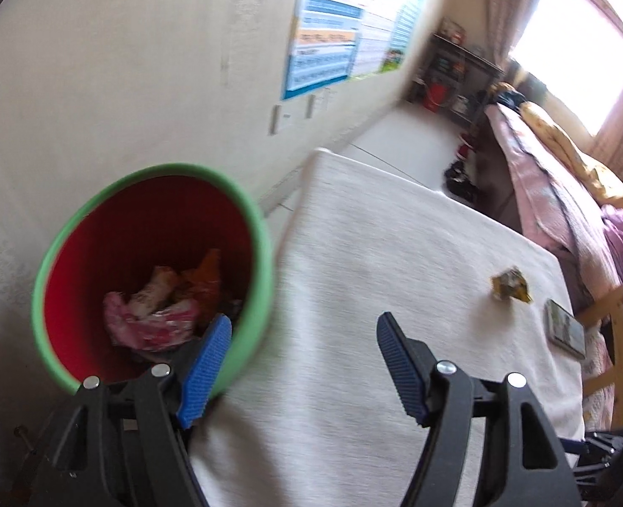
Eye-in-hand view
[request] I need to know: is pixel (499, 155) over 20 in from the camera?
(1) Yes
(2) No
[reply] (1)
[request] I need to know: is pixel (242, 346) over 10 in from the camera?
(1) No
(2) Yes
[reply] (1)
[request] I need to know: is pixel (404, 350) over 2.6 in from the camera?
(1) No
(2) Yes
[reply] (2)
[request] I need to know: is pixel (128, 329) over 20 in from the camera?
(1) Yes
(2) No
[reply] (2)
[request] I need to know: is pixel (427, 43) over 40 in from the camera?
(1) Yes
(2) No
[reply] (1)
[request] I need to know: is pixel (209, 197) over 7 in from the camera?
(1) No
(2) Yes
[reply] (2)
